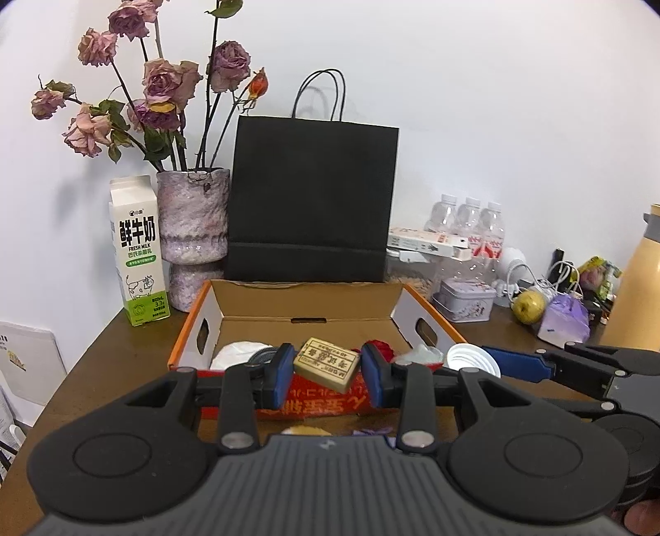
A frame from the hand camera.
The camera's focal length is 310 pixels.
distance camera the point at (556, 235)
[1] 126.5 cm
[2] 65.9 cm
2
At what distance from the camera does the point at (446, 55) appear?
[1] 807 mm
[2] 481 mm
2
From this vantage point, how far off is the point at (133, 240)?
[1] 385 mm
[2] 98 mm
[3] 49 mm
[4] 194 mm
1
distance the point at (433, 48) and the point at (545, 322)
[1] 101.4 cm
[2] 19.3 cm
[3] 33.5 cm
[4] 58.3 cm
4
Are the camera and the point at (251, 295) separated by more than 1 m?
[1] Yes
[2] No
2
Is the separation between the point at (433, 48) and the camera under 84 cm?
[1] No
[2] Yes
2
